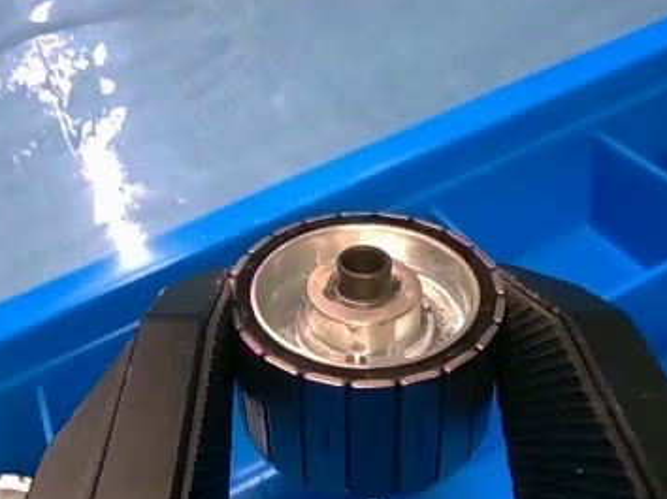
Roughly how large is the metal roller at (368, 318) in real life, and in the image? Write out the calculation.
True size: about 3.6 cm
Edge pixels: (368, 215), (368, 496)
Apparent size = 496 - 215 = 281 px
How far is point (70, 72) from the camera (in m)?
0.408
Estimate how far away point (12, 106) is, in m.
0.391
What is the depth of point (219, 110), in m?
0.353
